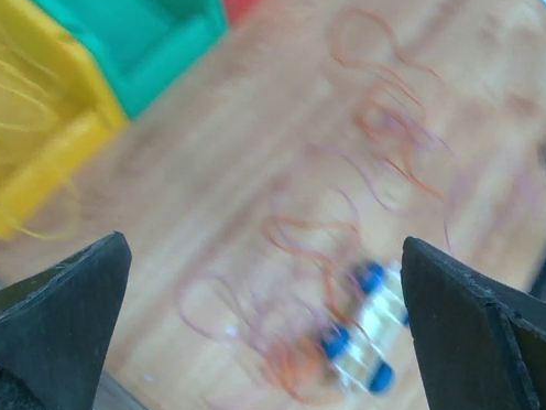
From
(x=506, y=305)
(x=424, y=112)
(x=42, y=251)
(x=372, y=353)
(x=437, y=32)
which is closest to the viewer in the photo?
(x=506, y=305)

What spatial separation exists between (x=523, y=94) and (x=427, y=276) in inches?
20.67

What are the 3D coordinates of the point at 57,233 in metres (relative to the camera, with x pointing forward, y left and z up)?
(0.347, 0.158, -0.020)

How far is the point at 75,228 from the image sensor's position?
1.153 feet

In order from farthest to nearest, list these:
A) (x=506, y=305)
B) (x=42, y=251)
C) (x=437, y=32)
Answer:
(x=437, y=32)
(x=42, y=251)
(x=506, y=305)

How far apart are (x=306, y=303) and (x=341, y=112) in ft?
0.606

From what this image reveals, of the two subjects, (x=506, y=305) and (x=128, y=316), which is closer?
(x=506, y=305)

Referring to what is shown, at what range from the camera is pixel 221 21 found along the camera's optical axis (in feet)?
1.274

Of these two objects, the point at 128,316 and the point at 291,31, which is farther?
the point at 291,31

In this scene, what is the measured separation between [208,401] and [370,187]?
9.25 inches

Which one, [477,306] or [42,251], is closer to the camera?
[477,306]

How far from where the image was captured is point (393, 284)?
0.411m

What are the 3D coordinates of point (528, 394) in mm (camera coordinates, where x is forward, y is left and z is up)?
(79, -42, -31)

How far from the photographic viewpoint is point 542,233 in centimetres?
52.1

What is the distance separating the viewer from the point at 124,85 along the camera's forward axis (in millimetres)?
334

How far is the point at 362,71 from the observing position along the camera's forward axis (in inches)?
18.91

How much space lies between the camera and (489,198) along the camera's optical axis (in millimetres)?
504

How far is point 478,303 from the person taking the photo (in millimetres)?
97

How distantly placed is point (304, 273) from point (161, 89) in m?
0.192

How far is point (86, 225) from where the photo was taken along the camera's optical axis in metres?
0.355

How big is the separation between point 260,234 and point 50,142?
7.03 inches

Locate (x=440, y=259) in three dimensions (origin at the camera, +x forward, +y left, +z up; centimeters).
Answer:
(12.1, -4.2, -1.4)

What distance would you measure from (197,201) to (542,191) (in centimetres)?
39.3
